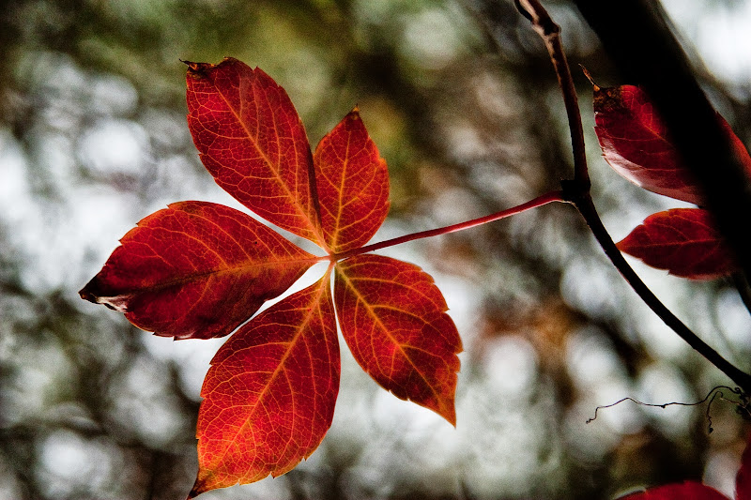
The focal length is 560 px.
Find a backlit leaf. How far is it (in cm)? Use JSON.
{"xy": [195, 271], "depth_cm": 19.5}
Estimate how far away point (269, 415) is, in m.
0.20
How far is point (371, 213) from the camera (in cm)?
21.6
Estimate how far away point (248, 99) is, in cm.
19.5
